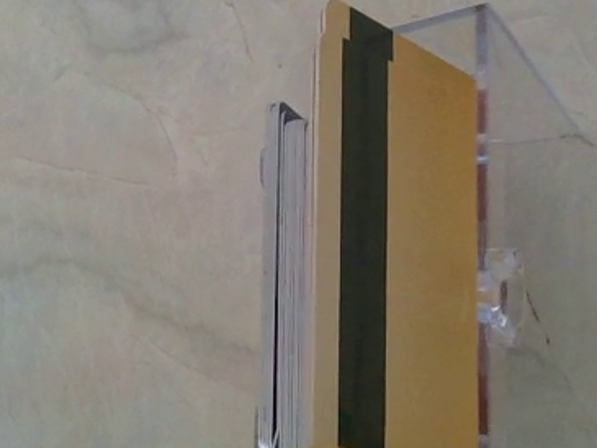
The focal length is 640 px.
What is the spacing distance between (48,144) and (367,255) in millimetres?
277

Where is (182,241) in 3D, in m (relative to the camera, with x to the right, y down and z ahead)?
(-0.050, 0.008, 0.277)

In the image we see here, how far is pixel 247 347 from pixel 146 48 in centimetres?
14.8

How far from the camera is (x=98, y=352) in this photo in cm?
29.8

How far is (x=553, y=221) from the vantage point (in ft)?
0.641

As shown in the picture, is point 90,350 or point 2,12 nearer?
point 90,350

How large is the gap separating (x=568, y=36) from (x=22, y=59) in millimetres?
283

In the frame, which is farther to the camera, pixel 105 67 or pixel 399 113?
pixel 105 67

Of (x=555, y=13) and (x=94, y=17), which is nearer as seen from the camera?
(x=555, y=13)

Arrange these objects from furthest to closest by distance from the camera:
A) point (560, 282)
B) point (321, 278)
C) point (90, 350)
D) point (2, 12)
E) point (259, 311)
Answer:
point (2, 12) → point (90, 350) → point (259, 311) → point (560, 282) → point (321, 278)

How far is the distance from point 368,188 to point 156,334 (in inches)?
7.88

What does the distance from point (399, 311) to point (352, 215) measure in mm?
17

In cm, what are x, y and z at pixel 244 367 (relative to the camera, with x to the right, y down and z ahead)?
(-2.1, 5.7, 25.2)

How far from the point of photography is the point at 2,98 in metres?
0.361

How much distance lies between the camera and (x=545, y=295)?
7.65 inches

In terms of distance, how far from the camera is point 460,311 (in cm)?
10.9

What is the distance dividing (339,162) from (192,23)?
210mm

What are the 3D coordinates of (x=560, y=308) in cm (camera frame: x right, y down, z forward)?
(7.9, 2.5, 19.1)

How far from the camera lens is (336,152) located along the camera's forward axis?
9.9 centimetres

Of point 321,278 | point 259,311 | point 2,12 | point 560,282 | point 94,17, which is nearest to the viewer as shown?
point 321,278

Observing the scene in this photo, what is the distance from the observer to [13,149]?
350 mm

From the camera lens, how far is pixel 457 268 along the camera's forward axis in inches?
4.33

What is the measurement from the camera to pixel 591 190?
0.624 ft
